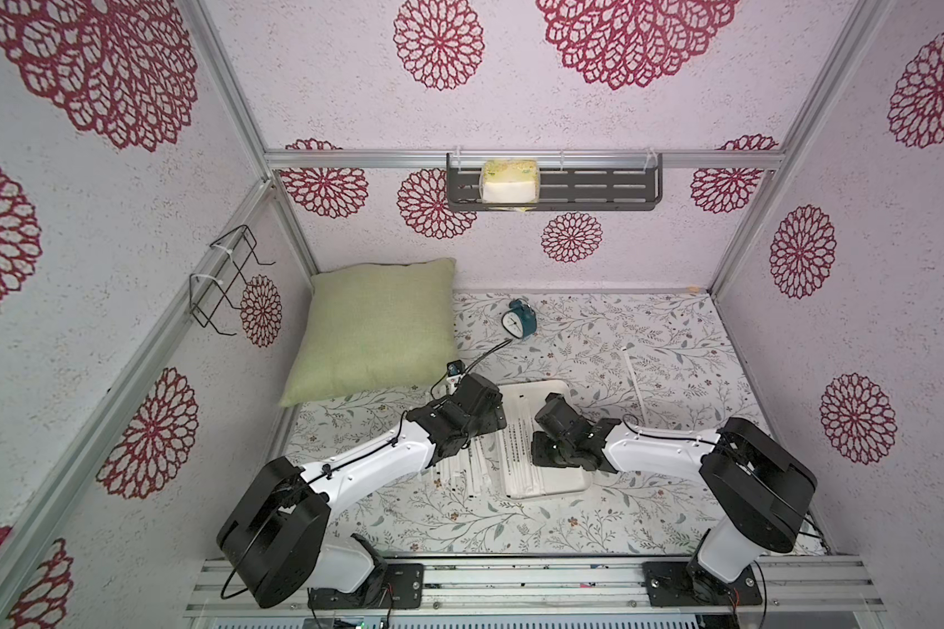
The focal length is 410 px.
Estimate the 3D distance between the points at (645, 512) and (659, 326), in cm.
52.2
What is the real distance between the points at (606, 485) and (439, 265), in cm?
71.0
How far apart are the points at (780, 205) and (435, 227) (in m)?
0.869
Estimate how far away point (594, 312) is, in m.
1.195
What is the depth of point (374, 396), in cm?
101.9
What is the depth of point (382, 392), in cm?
102.1
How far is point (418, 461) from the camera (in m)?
0.574
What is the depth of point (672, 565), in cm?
77.0
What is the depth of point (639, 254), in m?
1.198
